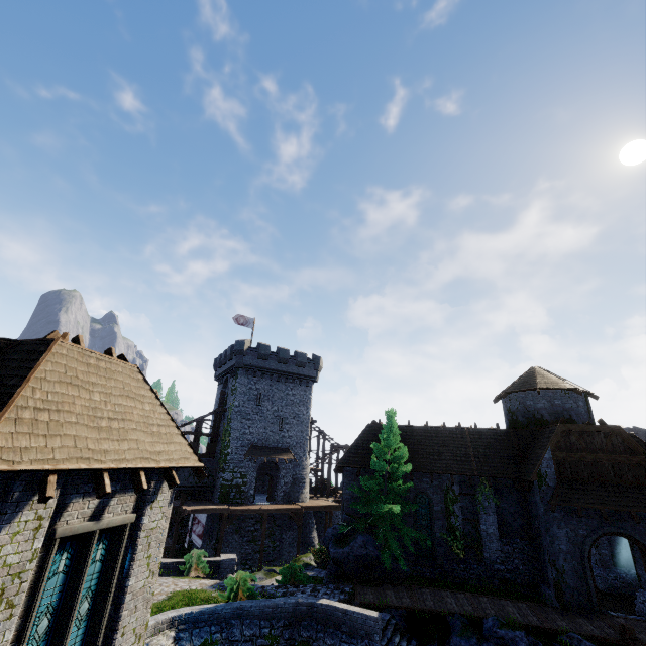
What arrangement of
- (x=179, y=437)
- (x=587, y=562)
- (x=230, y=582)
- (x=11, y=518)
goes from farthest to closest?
1. (x=587, y=562)
2. (x=230, y=582)
3. (x=179, y=437)
4. (x=11, y=518)

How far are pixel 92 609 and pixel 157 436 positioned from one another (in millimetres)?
4294

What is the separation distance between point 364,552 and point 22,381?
18.6 metres

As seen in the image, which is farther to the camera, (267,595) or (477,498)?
(477,498)

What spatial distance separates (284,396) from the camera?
129ft

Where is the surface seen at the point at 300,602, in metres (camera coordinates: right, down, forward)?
(-0.99, 12.12, 14.02)

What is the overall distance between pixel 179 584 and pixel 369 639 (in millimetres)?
9968

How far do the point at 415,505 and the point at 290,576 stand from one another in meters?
8.80

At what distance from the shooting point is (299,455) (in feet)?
125

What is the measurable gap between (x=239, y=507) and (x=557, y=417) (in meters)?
28.3

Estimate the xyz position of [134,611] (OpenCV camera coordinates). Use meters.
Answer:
(-5.28, 8.08, 9.05)

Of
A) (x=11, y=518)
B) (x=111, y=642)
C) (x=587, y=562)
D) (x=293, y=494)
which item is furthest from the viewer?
(x=293, y=494)

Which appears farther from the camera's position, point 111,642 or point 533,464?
point 533,464

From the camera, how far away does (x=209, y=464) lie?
34688 millimetres

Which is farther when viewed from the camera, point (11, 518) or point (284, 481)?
point (284, 481)

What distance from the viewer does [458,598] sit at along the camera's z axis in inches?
665

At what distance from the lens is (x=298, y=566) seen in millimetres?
19875

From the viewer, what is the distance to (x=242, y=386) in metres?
37.1

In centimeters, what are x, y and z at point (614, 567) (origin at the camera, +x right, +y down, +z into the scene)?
(2016, 1694, 2236)

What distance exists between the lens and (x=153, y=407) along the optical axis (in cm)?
1119

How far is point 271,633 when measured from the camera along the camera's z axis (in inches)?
516

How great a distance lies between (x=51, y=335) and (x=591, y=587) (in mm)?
25873

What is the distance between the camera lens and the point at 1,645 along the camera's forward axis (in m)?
6.14
